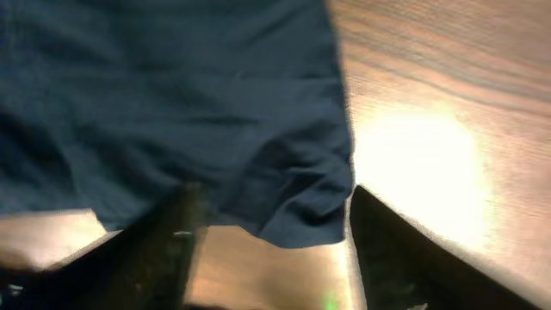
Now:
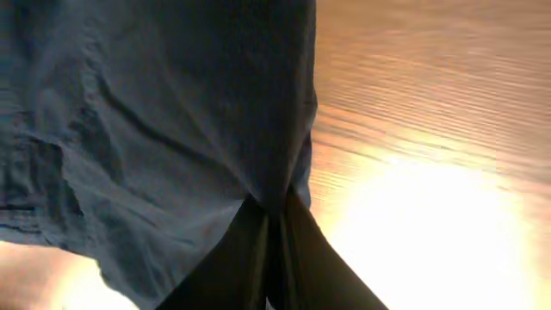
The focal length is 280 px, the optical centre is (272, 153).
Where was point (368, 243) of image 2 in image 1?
[407, 181]
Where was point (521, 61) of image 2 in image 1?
out of view
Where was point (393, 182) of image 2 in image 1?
[450, 119]
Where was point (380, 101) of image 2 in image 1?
[462, 23]
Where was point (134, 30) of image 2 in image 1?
out of view
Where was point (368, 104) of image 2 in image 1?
[446, 27]
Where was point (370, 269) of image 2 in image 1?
[402, 207]
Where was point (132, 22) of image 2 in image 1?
out of view
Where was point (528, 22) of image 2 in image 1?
out of view
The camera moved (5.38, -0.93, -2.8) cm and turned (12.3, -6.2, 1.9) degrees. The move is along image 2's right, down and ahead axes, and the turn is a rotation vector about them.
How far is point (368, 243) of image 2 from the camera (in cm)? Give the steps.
In image 1: (407, 181)
Lens distortion: small
With the camera's turn undone = (407, 181) rotated by (-12.3, 6.2, -1.9) degrees = (456, 242)
Shift in x = 456 - 368 = 88 px
Pixels from centre = 456 - 272 = 184 px
Depth = (focal length · move right - pixels from centre · move ahead) / shift = (280 · 5.38 - 184 · (-2.8)) / 88 = (1506.4 - (-515.2)) / 88 = 2021.6 / 88 = 23.0 cm
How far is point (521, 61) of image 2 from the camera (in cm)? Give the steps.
In image 1: out of view, so can't triangulate
Depth by eye ≈ 17.1 cm
